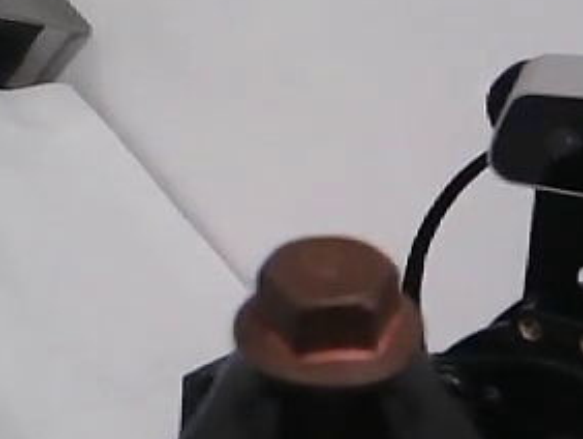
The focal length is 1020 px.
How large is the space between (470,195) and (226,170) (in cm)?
22.9

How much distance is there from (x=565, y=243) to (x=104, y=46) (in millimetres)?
797

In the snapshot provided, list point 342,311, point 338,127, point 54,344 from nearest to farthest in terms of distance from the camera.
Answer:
point 342,311
point 54,344
point 338,127

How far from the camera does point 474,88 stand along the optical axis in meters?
0.82

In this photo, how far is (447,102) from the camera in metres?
0.83

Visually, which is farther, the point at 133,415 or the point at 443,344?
the point at 443,344

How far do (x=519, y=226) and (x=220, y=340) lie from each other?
0.26 metres

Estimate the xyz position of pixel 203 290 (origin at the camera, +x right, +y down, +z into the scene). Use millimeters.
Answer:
(-74, 60, 870)

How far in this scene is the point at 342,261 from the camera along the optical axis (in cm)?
10.3

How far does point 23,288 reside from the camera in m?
0.70

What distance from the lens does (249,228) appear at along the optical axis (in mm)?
923

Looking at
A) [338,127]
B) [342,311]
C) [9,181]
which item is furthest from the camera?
[338,127]

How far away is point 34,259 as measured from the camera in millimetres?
731

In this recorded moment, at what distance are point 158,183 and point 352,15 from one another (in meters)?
0.25

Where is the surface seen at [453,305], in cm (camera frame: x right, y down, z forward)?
(13.4, 7.1, 84.7)

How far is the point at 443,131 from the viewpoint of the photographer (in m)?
0.83

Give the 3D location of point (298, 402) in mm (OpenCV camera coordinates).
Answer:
(1, 18, 99)

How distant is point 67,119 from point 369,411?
2.846ft

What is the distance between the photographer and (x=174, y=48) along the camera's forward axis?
939mm

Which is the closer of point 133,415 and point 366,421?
point 366,421

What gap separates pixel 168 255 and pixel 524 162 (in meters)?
0.67

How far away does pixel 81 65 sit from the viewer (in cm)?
98.8

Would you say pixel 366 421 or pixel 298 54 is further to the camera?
pixel 298 54
